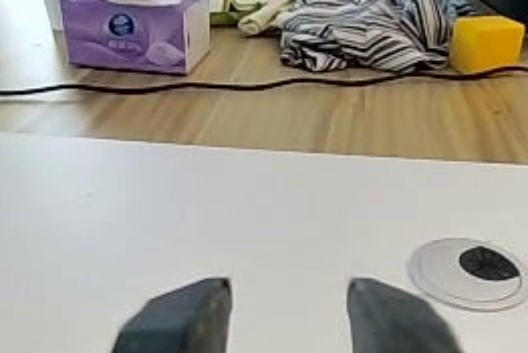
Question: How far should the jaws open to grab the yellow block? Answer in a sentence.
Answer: I'd estimate 6.3 centimetres.

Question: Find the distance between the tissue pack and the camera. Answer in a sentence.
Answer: The tissue pack sits about 55.8 centimetres away.

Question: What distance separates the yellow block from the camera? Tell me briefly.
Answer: About 56.5 centimetres from the camera.

